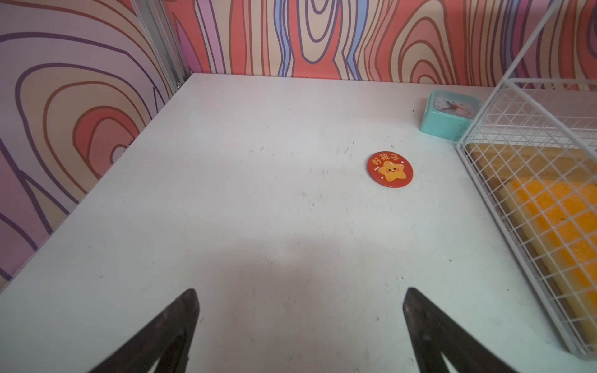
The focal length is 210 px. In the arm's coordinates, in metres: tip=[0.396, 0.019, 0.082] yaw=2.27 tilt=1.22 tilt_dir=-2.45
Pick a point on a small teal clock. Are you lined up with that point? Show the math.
Small teal clock: at (452, 109)
Going straight down, the gripper lands at: (297, 335)
Error right in the image ≈ 0.194 m
Error up in the image ≈ 0.211 m
Image right, in the arm's axes = (cos(yaw), sin(yaw)) = (cos(2.27), sin(2.27)) = (-0.644, 0.765)
Image up, in the arm's axes = (-sin(yaw), cos(yaw)) = (-0.765, -0.644)
Move = error right × image right + error up × image up = 0.194 × (-0.644, 0.765) + 0.211 × (-0.765, -0.644) = (-0.286, 0.013) m
New position = tip + move = (0.396, 0.019) + (-0.286, 0.013) = (0.110, 0.032) m
Distance to move = √((-0.286)² + 0.013²) = 0.286 m
Lined up (within 0.02 m)? 0.286 ≥ 0.02, so no
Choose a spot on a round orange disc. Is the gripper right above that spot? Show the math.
Round orange disc: at (388, 166)
Going straight down, the gripper lands at: (297, 335)
Error right in the image ≈ 0.104 m
Error up in the image ≈ 0.146 m
Image right, in the arm's axes = (cos(yaw), sin(yaw)) = (cos(2.27), sin(2.27)) = (-0.644, 0.765)
Image up, in the arm's axes = (-sin(yaw), cos(yaw)) = (-0.765, -0.644)
Move = error right × image right + error up × image up = 0.104 × (-0.644, 0.765) + 0.146 × (-0.765, -0.644) = (-0.179, -0.014) m
New position = tip + move = (0.396, 0.019) + (-0.179, -0.014) = (0.217, 0.005) m
Distance to move = √((-0.179)² + (-0.014)²) = 0.180 m
Lined up (within 0.02 m)? 0.180 ≥ 0.02, so no
